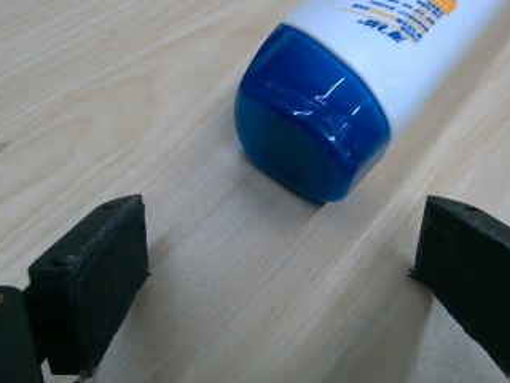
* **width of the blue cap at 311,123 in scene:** 4.4 cm
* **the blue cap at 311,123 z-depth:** 9.2 cm
